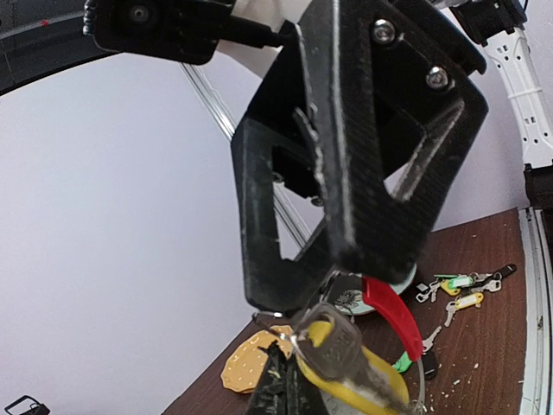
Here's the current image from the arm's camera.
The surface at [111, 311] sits 58 centimeters from the camera.
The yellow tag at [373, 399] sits 8 centimeters from the camera.
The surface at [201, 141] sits 88 centimeters from the camera.
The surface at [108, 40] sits 8 centimeters from the camera.
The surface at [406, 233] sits 5 centimeters from the camera.
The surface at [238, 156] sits 10 centimeters from the camera.
